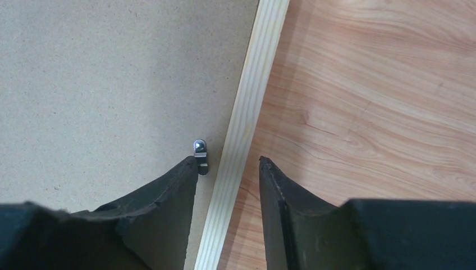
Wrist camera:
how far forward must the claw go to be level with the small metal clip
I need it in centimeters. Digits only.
1.1
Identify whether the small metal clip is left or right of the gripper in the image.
left
